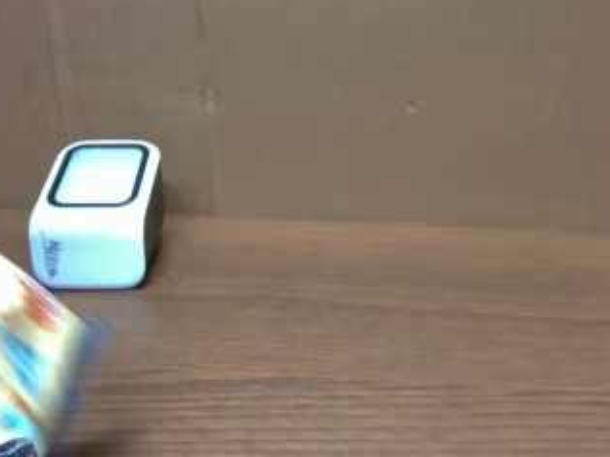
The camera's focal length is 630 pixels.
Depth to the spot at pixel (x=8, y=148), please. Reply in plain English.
Seen from the camera, the spot at pixel (x=8, y=148) lies at a depth of 0.66 m.

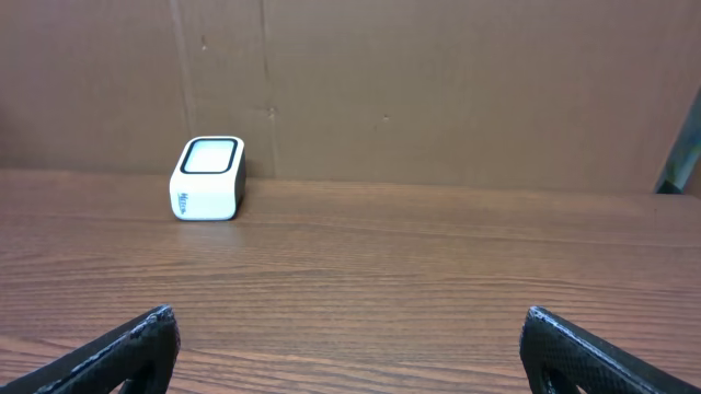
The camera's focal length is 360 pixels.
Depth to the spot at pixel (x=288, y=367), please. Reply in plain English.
Seen from the camera, the spot at pixel (x=288, y=367) lies at a depth of 0.29 m.

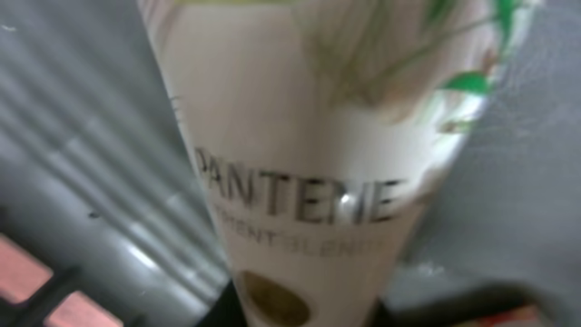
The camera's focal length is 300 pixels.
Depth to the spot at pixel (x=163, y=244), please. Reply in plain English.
Seen from the camera, the spot at pixel (x=163, y=244) lies at a depth of 0.12 m.

